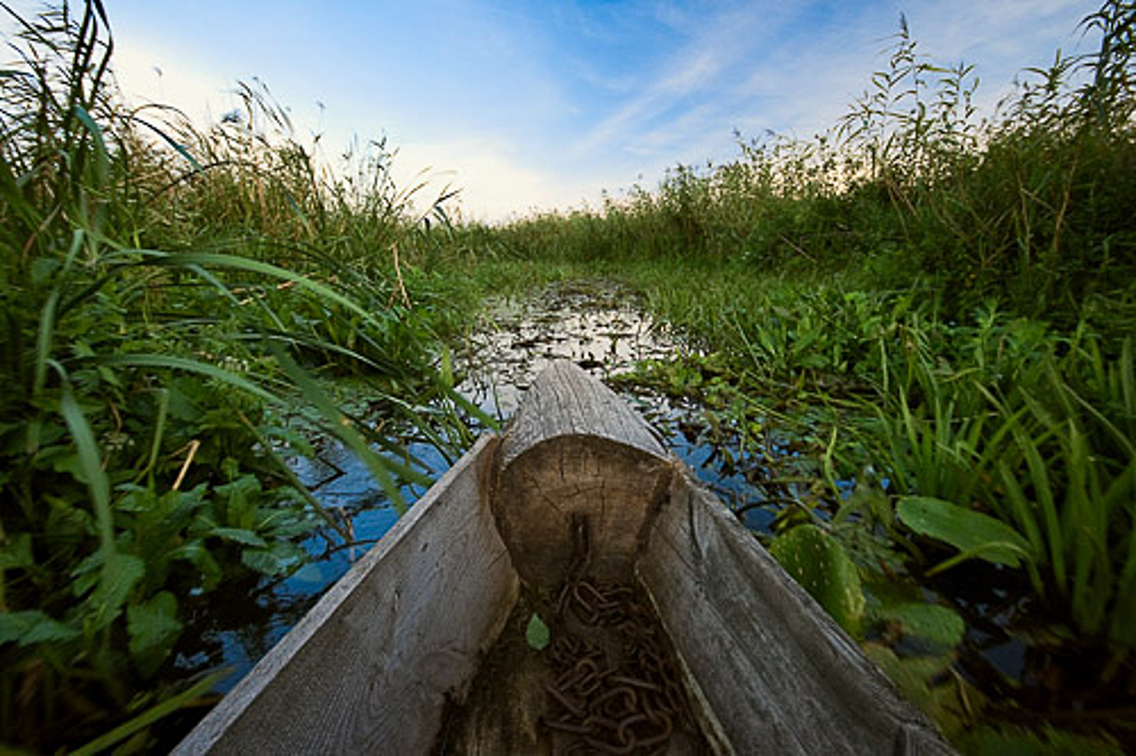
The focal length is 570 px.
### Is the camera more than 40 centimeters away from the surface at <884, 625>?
yes

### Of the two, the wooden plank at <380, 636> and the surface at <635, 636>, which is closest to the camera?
The wooden plank at <380, 636>, by the look of it.

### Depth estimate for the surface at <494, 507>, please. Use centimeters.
74.0 centimeters.

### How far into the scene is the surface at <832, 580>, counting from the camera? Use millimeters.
Approximately 616 millimeters.

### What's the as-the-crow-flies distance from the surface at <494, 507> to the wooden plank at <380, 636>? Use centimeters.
It comes to 23.5 centimeters.

